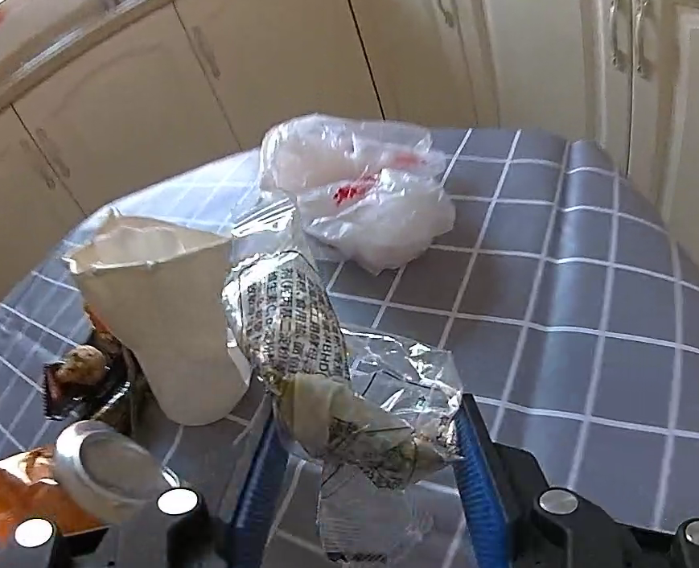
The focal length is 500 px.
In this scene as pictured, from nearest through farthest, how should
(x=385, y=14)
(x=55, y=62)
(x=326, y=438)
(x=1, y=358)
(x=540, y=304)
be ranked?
(x=326, y=438) → (x=540, y=304) → (x=1, y=358) → (x=55, y=62) → (x=385, y=14)

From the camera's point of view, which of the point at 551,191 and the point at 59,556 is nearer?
the point at 59,556

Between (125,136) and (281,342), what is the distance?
113.1 cm

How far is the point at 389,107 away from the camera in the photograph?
140.2 centimetres

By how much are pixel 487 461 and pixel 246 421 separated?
145 millimetres

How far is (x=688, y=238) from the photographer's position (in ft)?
2.457

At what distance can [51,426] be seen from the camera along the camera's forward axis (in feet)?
0.817

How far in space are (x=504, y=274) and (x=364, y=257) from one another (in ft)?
0.220

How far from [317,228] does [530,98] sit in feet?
2.759

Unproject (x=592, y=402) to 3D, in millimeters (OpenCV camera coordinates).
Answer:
(92, 45, 169)

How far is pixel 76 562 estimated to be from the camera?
6.6 centimetres

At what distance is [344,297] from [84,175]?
1049 millimetres

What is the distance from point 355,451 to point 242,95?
1208 mm

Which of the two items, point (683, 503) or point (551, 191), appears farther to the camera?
point (551, 191)

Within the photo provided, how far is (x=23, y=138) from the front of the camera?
2.991 feet

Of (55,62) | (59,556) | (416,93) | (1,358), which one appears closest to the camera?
(59,556)

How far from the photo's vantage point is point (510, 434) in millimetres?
173

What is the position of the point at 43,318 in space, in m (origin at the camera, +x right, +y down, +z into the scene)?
(-0.231, 0.025, 0.324)

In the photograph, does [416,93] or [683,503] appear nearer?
[683,503]

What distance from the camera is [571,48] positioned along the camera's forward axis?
0.728m

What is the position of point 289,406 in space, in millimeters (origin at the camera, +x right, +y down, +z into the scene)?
(-14, 29, 114)

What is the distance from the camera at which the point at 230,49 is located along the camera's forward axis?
3.575ft

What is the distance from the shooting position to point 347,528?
4.59 inches
